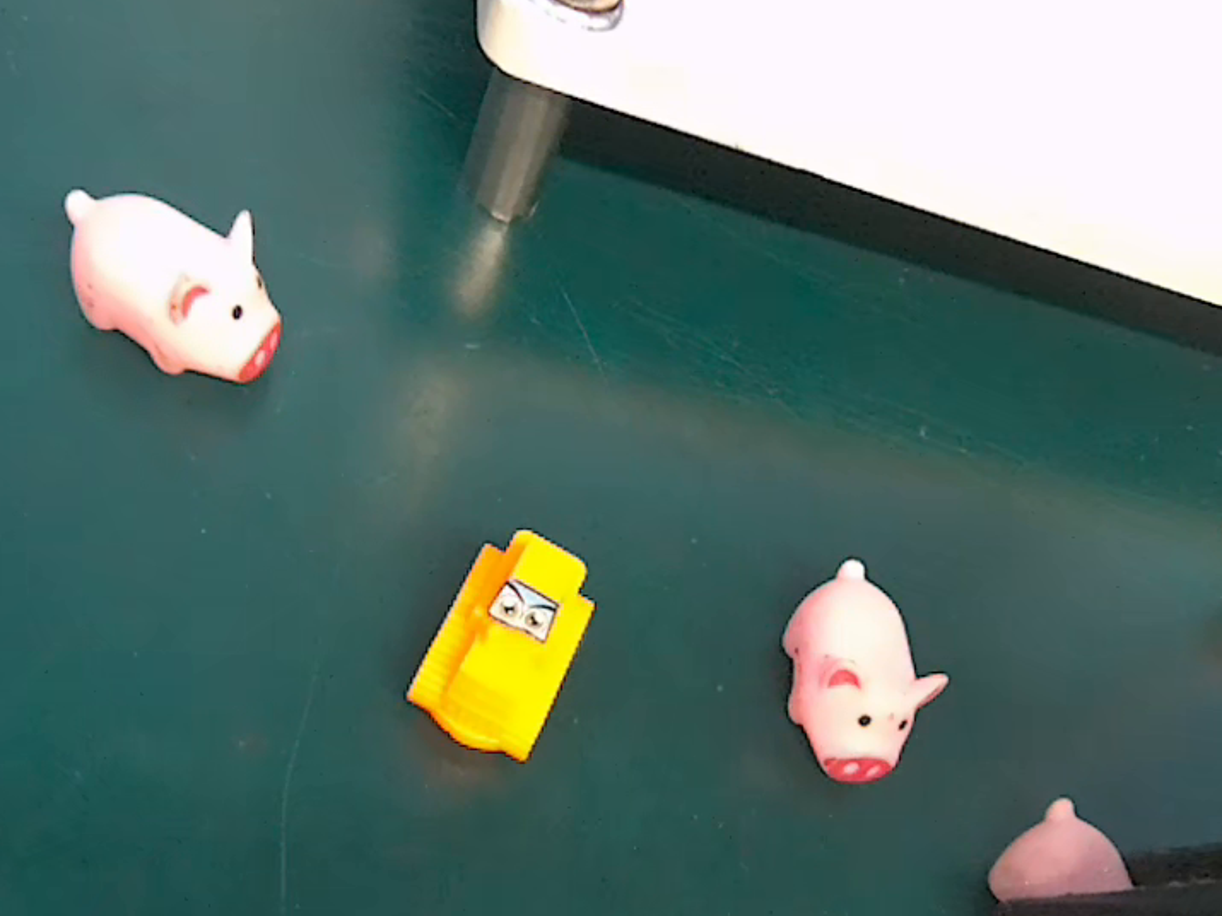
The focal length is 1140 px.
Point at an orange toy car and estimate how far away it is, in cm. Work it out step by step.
Pixel: (501, 646)
Edge pixels: (448, 613), (565, 672)
Size in pixels = √((565 − 448)² + (672 − 613)²) = 131 px
Real size ≈ 2.8 cm
Depth = focal length × real size / size in pixels = 1140 × 2.8 / 131 = 24.4 cm
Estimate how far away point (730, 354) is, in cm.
35.0
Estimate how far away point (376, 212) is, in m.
0.318
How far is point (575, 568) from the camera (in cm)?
25.9
